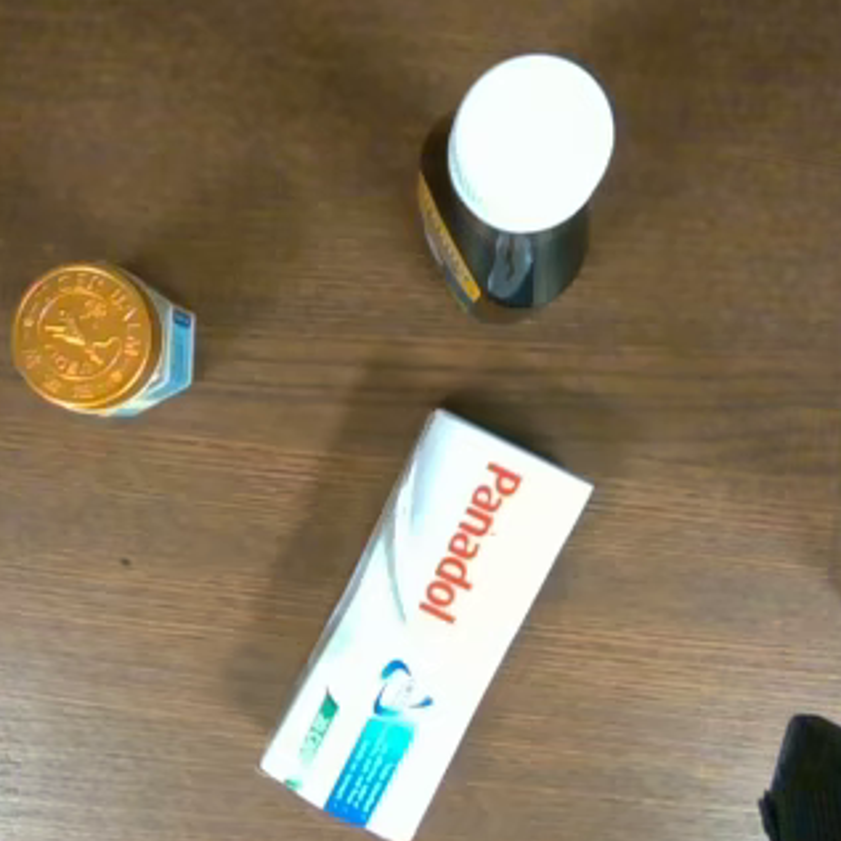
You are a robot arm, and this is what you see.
### How much does the white toothpaste box measure along its longest side?
about 119 millimetres

### the white toothpaste box how wide
about 49 millimetres

### What distance separates the white toothpaste box from the camera?
about 247 millimetres

### Checking: how far is the white cap from my camera right now?
about 162 millimetres

